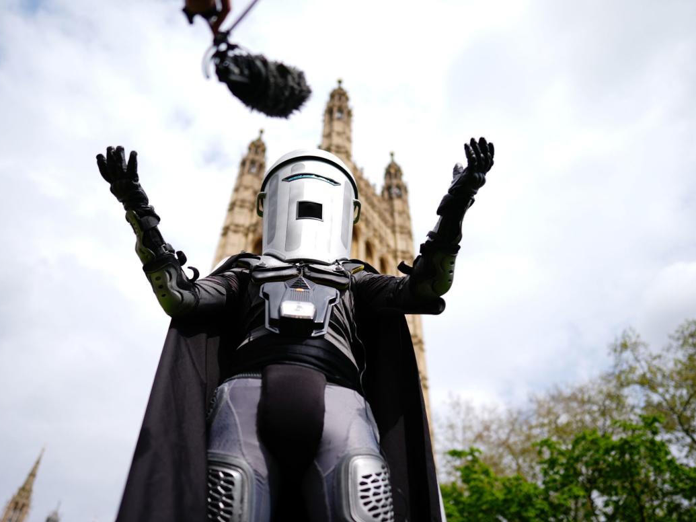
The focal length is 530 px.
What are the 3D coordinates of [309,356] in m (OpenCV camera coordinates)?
(-0.17, 0.43, 2.36)

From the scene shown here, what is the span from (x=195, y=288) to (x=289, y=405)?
0.82m

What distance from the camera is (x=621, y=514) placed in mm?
10793

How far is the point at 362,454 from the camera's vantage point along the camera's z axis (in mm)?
2116

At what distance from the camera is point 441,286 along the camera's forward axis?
2.50 m

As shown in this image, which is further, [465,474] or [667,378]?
[667,378]

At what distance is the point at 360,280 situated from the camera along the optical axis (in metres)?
2.92

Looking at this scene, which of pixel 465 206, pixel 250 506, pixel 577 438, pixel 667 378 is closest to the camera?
pixel 250 506

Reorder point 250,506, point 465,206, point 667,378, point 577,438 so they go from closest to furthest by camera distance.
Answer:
point 250,506, point 465,206, point 577,438, point 667,378

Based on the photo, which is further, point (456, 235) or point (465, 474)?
point (465, 474)

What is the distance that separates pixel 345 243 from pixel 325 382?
0.99 metres

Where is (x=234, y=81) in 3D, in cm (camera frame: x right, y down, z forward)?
(-81, -128, 375)

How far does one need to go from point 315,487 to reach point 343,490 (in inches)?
4.9

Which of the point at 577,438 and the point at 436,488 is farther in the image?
the point at 577,438

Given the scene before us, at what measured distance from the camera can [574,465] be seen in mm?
10811

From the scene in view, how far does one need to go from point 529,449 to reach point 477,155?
16429mm

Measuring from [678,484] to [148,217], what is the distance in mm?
11351

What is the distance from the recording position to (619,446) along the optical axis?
10.1 m

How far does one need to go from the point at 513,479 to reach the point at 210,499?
1079cm

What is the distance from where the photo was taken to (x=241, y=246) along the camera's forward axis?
3062 centimetres

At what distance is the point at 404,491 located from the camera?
2376 mm

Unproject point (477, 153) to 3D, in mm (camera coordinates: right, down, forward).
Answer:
(578, -481, 2396)

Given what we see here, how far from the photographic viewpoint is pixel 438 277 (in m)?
2.48
